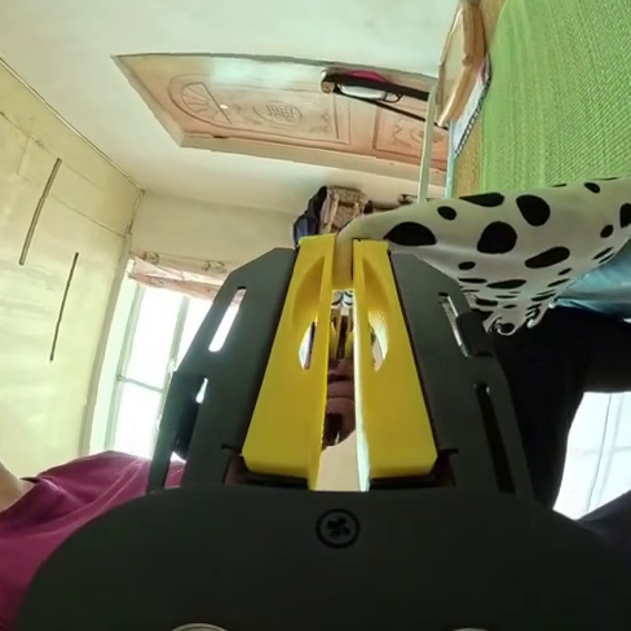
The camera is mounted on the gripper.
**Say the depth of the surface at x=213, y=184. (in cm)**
310.0

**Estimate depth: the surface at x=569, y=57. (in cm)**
40.2

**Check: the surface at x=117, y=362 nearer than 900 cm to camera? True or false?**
true

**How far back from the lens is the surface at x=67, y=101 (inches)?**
75.8

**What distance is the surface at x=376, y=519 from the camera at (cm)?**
5.1

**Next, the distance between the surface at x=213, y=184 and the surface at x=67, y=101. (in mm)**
1482

